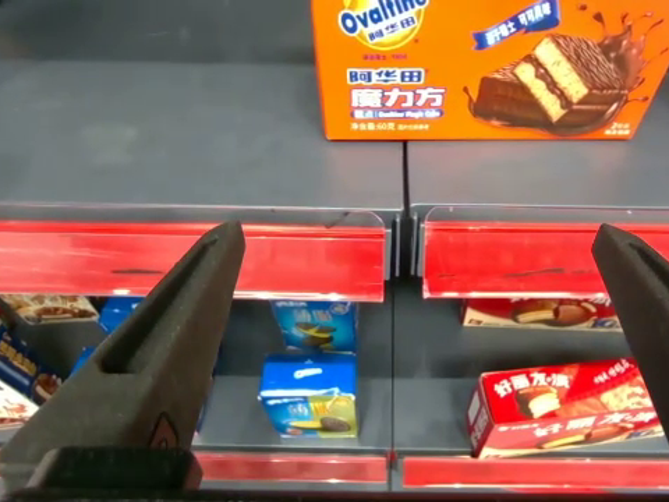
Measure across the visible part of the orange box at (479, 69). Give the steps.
Actual span ≈ 17.9 cm
Edge pixels: (318, 69), (665, 69)
Span in pixels = 665 − 318 = 347 px
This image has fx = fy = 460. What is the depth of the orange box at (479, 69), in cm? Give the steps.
Distance = focal length × actual span ÷ span in pixels = 460 × 17.9 ÷ 347 = 23.7 cm
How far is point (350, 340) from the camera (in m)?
0.579
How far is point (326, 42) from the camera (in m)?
0.221
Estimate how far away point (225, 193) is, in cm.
24.0
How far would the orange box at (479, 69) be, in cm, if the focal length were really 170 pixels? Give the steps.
Distance = focal length × actual span ÷ span in pixels = 170 × 17.9 ÷ 347 = 8.8 cm
